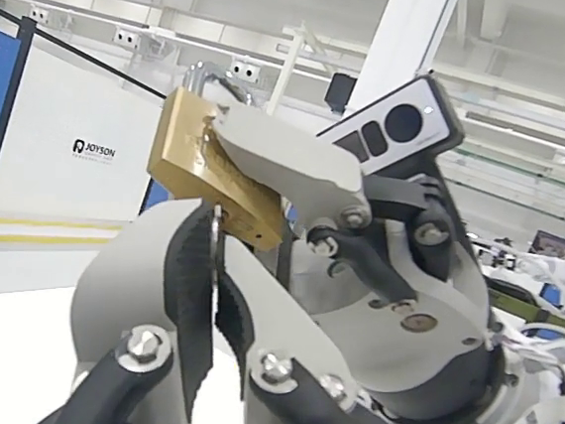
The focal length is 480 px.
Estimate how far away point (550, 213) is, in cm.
575.4
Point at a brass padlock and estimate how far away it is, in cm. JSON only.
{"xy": [188, 163], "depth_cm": 12.0}
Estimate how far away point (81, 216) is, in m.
3.352
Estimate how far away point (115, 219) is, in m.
3.686
